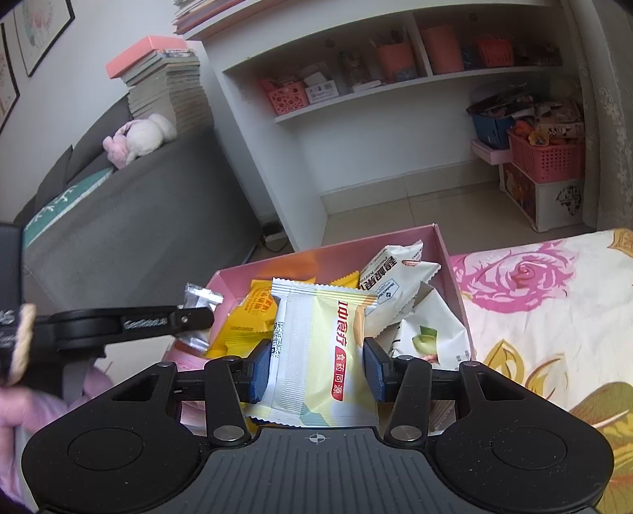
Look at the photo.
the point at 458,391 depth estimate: 8 centimeters
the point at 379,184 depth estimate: 109 centimeters
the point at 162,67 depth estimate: 68 centimeters
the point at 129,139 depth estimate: 66 centimeters
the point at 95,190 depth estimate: 52 centimeters
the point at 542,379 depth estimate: 15 centimeters
